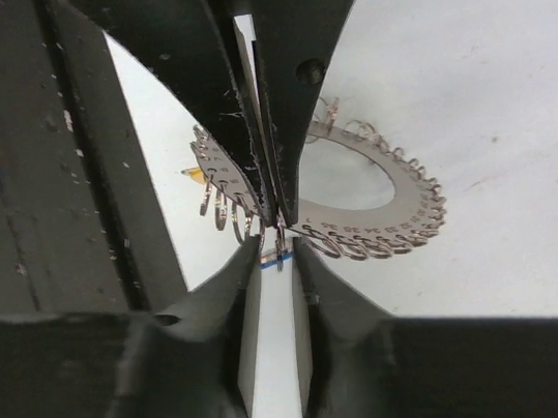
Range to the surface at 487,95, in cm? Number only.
29.5

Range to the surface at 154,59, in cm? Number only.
8.7

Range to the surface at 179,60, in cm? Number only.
8.9

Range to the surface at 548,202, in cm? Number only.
29.4

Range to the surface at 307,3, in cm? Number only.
7.6

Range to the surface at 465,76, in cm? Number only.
29.5

